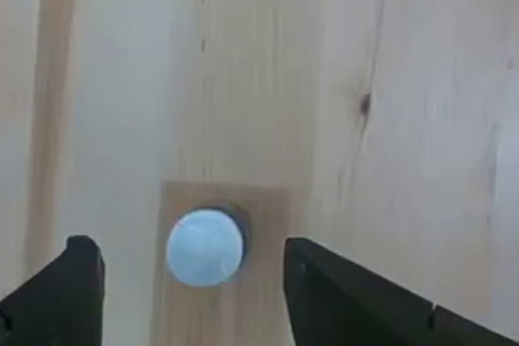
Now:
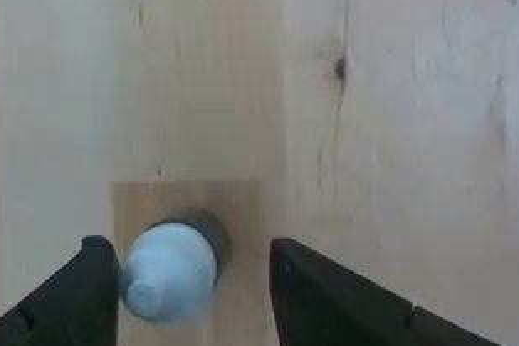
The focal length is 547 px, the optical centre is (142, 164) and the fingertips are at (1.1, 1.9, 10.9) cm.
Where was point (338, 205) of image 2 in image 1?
[352, 216]
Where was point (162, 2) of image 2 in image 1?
[222, 37]
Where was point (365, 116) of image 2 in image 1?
[382, 146]
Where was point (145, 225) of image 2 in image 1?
[186, 217]
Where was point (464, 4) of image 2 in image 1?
[471, 65]
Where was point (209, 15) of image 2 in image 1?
[260, 51]
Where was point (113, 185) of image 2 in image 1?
[163, 181]
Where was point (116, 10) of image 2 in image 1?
[182, 39]
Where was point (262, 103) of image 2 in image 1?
[297, 126]
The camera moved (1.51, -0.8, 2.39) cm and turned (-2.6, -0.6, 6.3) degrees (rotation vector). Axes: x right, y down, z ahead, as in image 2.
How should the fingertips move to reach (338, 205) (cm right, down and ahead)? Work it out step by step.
Same point in image 1: (352, 216)
Lens distortion: small
Corrected for the turn = (352, 216) rotated by (2.6, 0.6, -6.3) degrees = (361, 168)
Shift in y = 168 - 205 = -37 px
Pixels from centre = 168 - 164 = 4 px
Depth = (focal length * move down - pixels from centre * move ahead) / shift = (547 * (-0.8) - 4 * 2.39) / (-37) = (-437.6 - 9.56) / (-37) = -447.16 / (-37) = 12.1 cm
Right of the camera = (x - centre x) * depth / focal length = (338 - 142) * 12.1 / 547 = 4.3 cm
Down from the camera = (y - centre y) * depth / focal length = (205 - 164) * 12.1 / 547 = 0.9 cm
Offset = (right, down, depth) - fingertips = (4.3, 0.9, 12.1) - (1.1, 1.9, 10.9) = (3.2, -1.0, 1.2) cm
Between the fingers? maybe
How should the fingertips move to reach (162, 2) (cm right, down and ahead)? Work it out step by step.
Same point in image 1: (222, 37)
Lens distortion: small
Corrected for the turn = (222, 37) rotated by (2.6, 0.6, -6.3) degrees = (213, 2)
Shift in x = 213 - 162 = 51 px
Pixels from centre = 213 - 142 = 71 px
Depth = (focal length * move right - pixels from centre * move ahead) / shift = (547 * 1.51 - 71 * 2.39) / 51 = (825.97 - 169.69) / 51 = 656.28 / 51 = 12.9 cm
Right of the camera = (x - centre x) * depth / focal length = (162 - 142) * 12.9 / 547 = 0.5 cm
Down from the camera = (y - centre y) * depth / focal length = (2 - 164) * 12.9 / 547 = -3.8 cm
Offset = (right, down, depth) - fingertips = (0.5, -3.8, 12.9) - (1.1, 1.9, 10.9) = (-0.6, -5.7, 2.0) cm
Between the fingers? no
